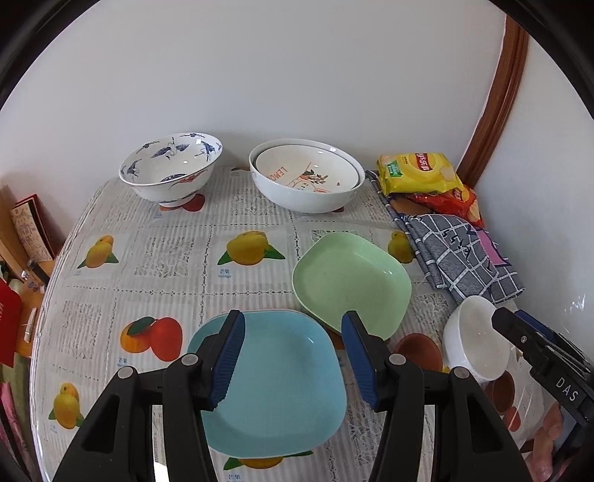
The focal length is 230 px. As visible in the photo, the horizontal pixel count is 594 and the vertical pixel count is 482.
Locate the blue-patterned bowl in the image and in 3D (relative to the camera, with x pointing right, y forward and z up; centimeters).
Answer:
(171, 166), at (-23.5, 37.0, 17.6)

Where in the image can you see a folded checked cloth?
(464, 256)

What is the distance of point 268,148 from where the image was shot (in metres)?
0.395

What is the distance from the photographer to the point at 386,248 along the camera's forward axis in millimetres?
348

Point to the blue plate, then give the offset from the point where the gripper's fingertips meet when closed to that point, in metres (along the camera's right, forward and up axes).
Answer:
(275, 386), offset (-0.018, 0.069, -0.092)

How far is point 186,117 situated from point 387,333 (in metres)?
0.490

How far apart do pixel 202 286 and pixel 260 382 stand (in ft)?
0.442

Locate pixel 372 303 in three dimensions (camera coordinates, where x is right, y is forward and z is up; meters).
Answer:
(0.103, 0.281, -0.060)

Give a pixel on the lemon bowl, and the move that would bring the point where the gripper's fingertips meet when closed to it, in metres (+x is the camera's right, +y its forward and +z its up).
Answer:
[304,174], offset (0.022, 0.297, 0.198)

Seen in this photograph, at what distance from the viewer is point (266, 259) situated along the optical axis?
0.301 metres

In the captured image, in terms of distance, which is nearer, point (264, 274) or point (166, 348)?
point (166, 348)

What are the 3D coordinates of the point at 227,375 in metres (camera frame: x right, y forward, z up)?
(-0.026, 0.080, -0.047)

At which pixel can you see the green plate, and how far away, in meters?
[352, 278], 0.302 meters

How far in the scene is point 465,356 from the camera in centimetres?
18.3

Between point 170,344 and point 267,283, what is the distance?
5.51 inches

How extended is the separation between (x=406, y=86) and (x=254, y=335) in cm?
55.5

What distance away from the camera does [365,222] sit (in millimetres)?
379

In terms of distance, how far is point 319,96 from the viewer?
36.6 cm

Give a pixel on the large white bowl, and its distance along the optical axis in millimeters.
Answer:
[297,196], 308 millimeters

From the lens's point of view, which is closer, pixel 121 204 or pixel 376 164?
pixel 121 204

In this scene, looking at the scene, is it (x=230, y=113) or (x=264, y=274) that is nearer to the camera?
(x=264, y=274)

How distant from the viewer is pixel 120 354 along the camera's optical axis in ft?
0.618

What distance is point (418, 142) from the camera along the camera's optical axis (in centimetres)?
46.7
